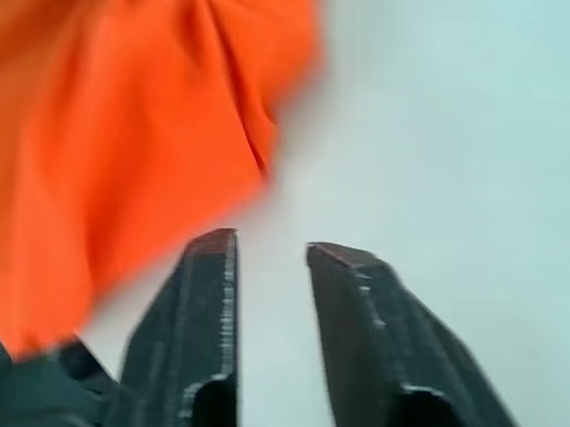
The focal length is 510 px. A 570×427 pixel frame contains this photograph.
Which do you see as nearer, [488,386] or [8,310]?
[488,386]

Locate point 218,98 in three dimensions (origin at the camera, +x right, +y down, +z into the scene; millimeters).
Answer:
(-28, -49, 213)

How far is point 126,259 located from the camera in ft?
0.678

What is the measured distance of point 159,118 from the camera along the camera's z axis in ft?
0.690

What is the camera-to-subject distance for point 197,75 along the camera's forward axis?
21.3 cm

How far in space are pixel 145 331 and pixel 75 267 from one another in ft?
0.513

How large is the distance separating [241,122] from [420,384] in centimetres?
17.2

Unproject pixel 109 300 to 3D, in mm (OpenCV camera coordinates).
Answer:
(-78, 39, 219)

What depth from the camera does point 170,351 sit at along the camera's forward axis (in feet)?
0.197

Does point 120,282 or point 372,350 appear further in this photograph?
point 120,282

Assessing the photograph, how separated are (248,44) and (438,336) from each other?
0.181m

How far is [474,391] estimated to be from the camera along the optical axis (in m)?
0.064

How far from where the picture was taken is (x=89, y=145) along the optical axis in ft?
0.658

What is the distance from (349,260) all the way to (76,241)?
156 mm

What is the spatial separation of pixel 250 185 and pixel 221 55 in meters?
0.057

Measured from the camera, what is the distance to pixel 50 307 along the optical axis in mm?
204

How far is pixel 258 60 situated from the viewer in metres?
0.222

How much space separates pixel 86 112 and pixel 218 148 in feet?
0.183

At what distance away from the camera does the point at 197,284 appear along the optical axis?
0.070 m

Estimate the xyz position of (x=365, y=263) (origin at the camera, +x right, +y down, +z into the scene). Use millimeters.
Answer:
(12, 8, 78)
